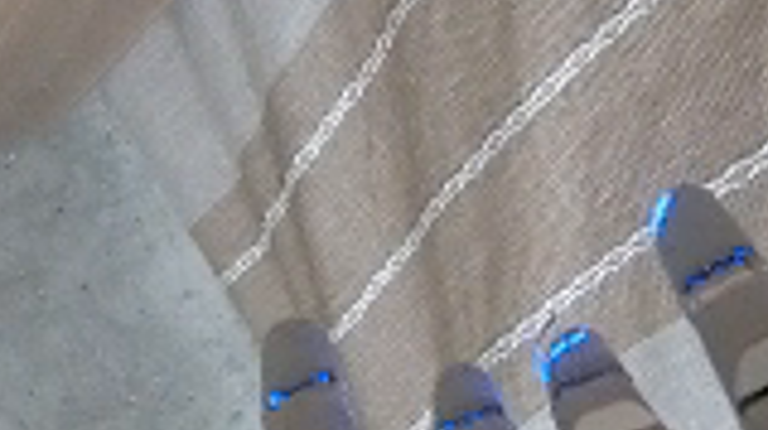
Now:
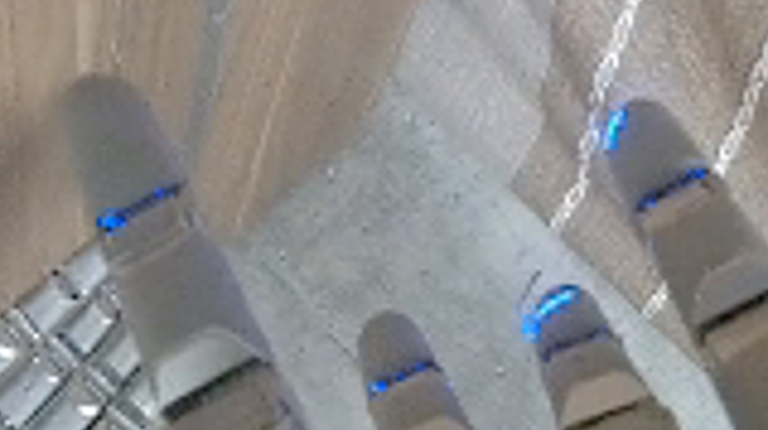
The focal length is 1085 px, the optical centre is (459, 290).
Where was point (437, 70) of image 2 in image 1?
[147, 96]
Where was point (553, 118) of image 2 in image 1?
[247, 180]
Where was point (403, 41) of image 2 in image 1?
[121, 58]
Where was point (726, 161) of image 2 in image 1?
[390, 272]
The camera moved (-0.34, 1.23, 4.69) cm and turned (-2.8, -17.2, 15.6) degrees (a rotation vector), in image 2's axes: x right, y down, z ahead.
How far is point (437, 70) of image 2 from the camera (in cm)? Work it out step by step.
Same point in image 1: (147, 96)
Lens distortion: small, but non-square pixels can throw off triangulation
Depth: about 93.0 cm
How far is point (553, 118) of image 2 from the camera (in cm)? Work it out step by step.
Same point in image 1: (247, 180)
Lens distortion: small, but non-square pixels can throw off triangulation
Depth: about 86.4 cm
